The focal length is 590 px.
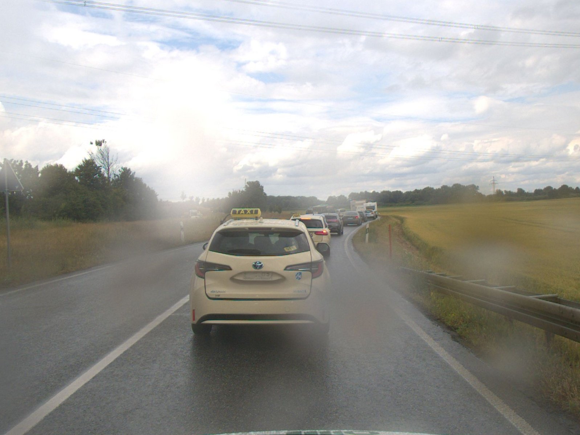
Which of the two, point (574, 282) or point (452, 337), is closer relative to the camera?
point (452, 337)

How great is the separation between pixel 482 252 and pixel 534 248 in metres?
4.54

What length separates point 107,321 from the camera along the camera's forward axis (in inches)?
335

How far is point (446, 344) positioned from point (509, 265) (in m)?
15.4

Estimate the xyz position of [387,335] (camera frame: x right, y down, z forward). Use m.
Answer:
(1.24, 1.44, 7.44)

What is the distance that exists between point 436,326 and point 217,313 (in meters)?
3.35

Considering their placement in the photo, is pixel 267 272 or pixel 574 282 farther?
pixel 574 282

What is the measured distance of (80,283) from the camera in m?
13.4

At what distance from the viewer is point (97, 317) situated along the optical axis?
347 inches

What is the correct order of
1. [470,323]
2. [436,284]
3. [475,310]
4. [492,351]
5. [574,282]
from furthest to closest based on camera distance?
1. [574,282]
2. [436,284]
3. [475,310]
4. [470,323]
5. [492,351]

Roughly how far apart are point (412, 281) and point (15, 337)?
7.57m

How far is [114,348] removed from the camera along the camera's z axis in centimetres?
668

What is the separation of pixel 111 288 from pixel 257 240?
654 cm

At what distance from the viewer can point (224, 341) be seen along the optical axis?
6.60 metres

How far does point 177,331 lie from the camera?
7.53 metres

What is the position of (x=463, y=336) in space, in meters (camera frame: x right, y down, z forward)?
(2.21, 1.45, 7.43)

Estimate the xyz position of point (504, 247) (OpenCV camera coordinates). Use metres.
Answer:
(11.18, 1.50, 30.25)

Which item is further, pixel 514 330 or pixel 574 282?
pixel 574 282

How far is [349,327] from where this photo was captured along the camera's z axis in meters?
8.07

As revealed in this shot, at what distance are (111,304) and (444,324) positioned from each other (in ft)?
18.4

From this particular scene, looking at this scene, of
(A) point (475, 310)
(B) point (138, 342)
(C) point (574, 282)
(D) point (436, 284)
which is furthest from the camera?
(C) point (574, 282)

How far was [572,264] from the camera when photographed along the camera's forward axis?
21360 millimetres

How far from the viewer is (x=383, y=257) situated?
1894cm
